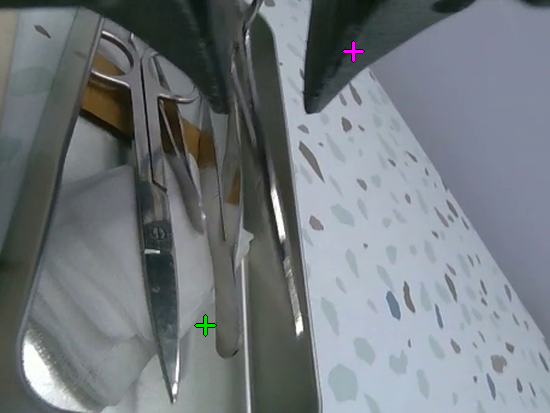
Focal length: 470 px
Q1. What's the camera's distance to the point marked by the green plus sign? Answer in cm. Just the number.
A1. 15.3

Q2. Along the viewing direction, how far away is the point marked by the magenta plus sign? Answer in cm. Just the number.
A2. 9.0

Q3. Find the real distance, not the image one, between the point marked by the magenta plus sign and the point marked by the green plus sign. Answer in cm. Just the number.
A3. 10.0

